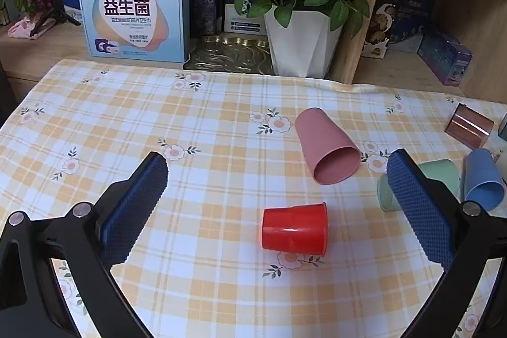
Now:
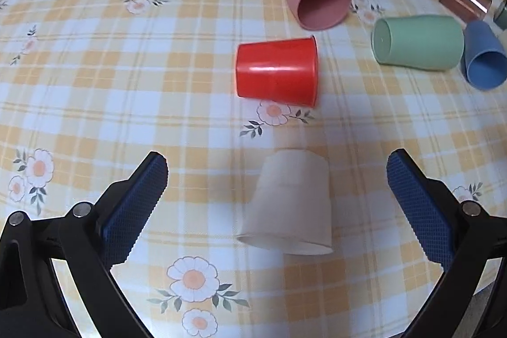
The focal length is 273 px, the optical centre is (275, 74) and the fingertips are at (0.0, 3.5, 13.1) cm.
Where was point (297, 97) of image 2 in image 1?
[310, 250]
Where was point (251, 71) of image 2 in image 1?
[274, 232]
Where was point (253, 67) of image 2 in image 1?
[276, 229]
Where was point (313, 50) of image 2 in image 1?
[325, 215]
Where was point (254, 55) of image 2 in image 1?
[277, 220]
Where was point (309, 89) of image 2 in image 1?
[320, 245]
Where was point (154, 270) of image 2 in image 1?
out of view
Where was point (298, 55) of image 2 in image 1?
[312, 221]
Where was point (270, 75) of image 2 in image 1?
[289, 235]
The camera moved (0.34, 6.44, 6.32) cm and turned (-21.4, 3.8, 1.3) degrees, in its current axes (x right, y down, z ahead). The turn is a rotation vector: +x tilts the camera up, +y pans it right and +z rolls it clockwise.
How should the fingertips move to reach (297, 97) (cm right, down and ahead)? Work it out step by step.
In image 1: (310, 250)
Lens distortion: too large to triangulate
Estimated depth ≈ 22.6 cm
Right of the camera = (x - centre x) * depth / focal length = (297 - 275) * 22.6 / 273 = 1.8 cm
Down from the camera = (y - centre y) * depth / focal length = (97 - 74) * 22.6 / 273 = 1.9 cm
Offset = (right, down, depth) - fingertips = (1.8, 1.9, 22.6) - (0.0, 3.5, 13.1) = (1.8, -1.6, 9.5) cm
Would closing now pinch that exact spot? no
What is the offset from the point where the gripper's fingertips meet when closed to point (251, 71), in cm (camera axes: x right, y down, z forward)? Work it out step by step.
In image 1: (274, 232)
Lens distortion: too large to triangulate
Estimated depth ≈ 21.9 cm
Right of the camera = (x - centre x) * depth / focal length = (251 - 275) * 21.9 / 273 = -1.9 cm
Down from the camera = (y - centre y) * depth / focal length = (71 - 74) * 21.9 / 273 = -0.2 cm
Offset = (right, down, depth) - fingertips = (-1.9, -0.2, 21.9) - (0.0, 3.5, 13.1) = (-1.9, -3.7, 8.8) cm
Would closing now pinch that exact spot? no
